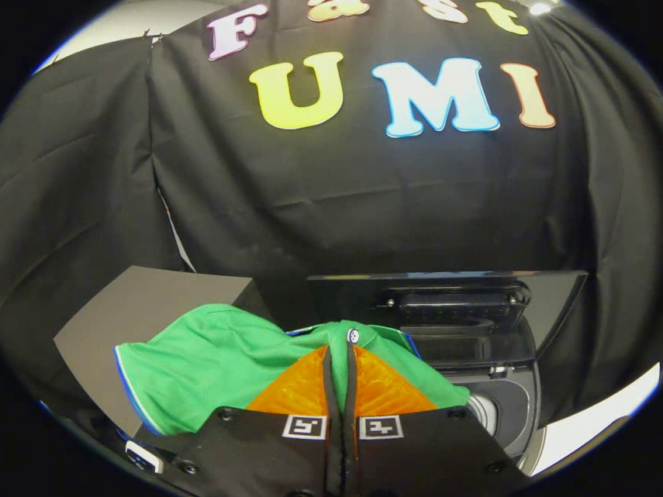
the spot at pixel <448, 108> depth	24 in
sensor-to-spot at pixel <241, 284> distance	13 in
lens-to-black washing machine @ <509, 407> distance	11 in
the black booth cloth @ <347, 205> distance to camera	34 in
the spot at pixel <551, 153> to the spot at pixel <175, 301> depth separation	10 in
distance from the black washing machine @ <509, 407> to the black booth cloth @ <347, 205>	32 in
